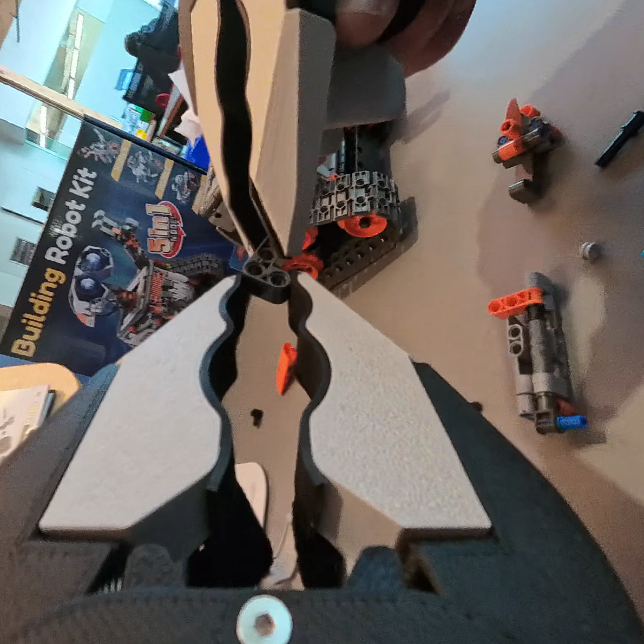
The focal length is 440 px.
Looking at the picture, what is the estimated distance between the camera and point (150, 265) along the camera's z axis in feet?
1.46

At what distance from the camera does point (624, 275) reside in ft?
0.64

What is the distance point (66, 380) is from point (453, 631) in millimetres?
373

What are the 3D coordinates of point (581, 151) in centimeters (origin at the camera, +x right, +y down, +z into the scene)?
(12.1, -8.2, 22.8)

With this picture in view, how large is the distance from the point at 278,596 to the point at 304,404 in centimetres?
29.7

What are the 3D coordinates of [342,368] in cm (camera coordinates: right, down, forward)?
(0.3, 1.0, 9.4)

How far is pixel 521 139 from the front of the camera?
9.16 inches

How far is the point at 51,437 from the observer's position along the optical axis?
7.1 centimetres

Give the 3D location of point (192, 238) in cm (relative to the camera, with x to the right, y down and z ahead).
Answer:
(-14.9, -9.4, 47.2)

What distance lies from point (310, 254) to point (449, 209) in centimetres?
11.7

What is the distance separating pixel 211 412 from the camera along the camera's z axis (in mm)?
80

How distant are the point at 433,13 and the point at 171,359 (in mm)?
158

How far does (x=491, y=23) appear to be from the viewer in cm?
31.3

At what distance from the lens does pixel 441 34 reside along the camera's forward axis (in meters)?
0.18

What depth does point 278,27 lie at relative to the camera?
4.55 inches

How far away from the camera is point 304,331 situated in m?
0.10
